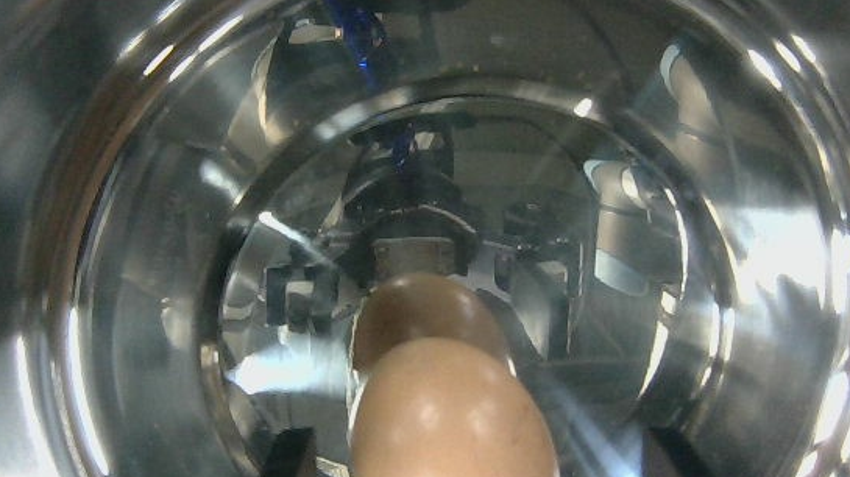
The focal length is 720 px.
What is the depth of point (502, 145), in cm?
18.4
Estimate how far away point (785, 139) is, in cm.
16.6
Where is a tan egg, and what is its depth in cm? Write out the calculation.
Pixel: (453, 451)
Edge pixels: (351, 455), (554, 455)
Apparent size = 554 - 351 = 203 px
Actual size ≈ 4.1 cm
Distance from the camera = focal length · actual size / apparent size = 720 · 4.1 / 203 = 14.5 cm
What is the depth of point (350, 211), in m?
0.187
